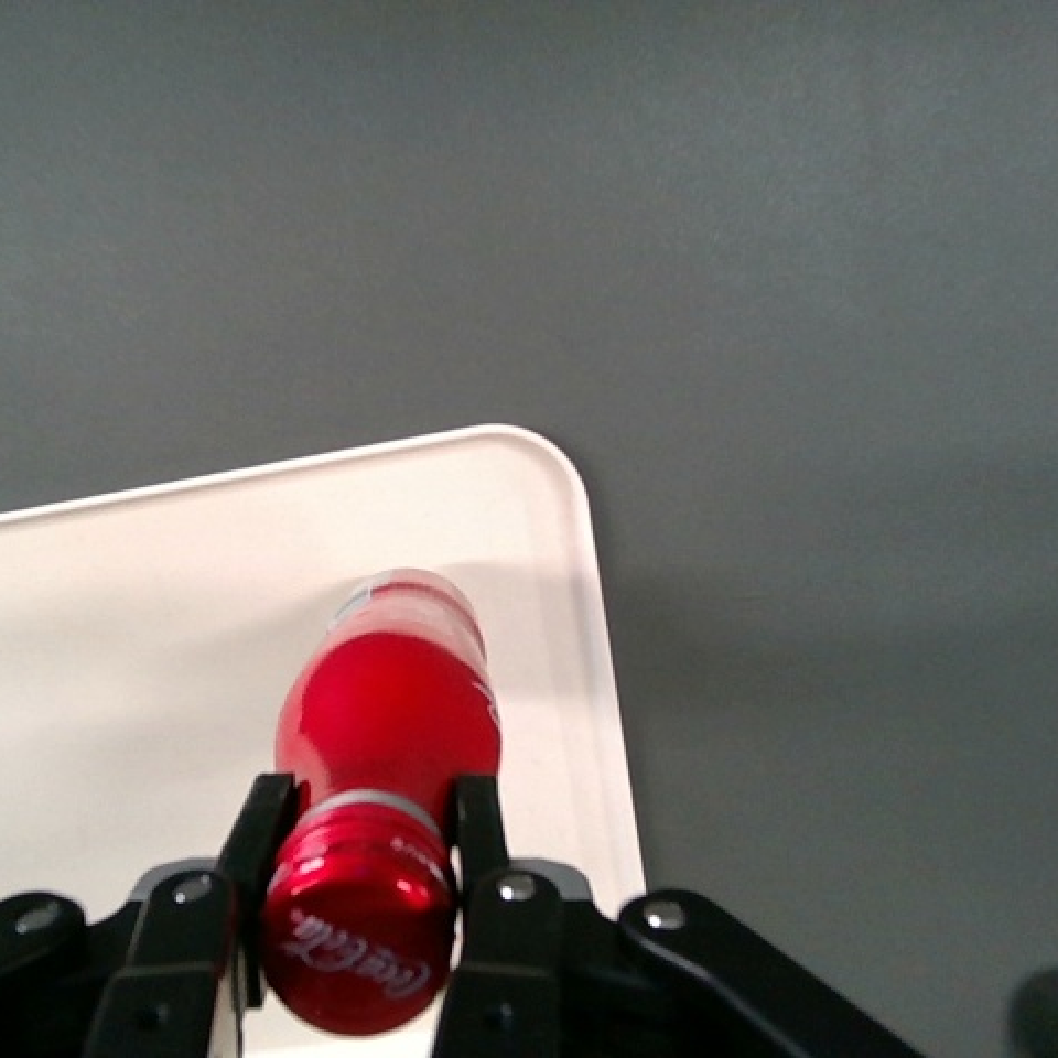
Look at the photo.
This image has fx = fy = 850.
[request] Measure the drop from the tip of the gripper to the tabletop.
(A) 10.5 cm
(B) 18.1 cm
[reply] (B)
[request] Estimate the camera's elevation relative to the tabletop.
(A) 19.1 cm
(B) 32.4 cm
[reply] (B)
